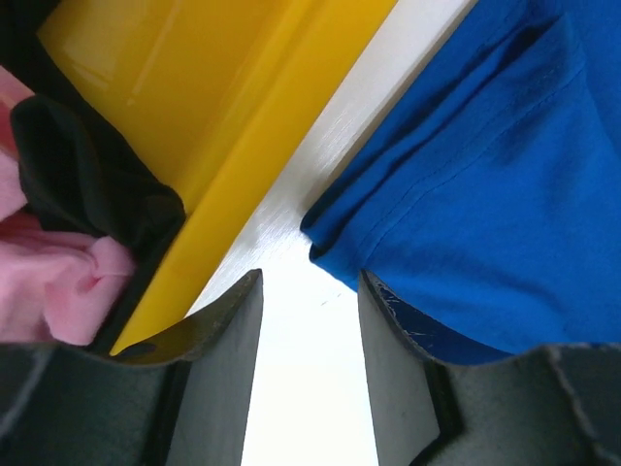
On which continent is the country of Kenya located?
Kenya is located in Africa.

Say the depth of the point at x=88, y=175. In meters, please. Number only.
0.088

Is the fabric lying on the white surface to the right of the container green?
No, it is blue.

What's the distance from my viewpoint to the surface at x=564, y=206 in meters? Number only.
0.162

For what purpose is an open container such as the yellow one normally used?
Holding or storing items.

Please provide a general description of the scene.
A folded piece of blue fabric lies on a white surface, with the two dark fingers of a gripper in the foreground. To the left is a yellow container with pink and black fabric in and around it.

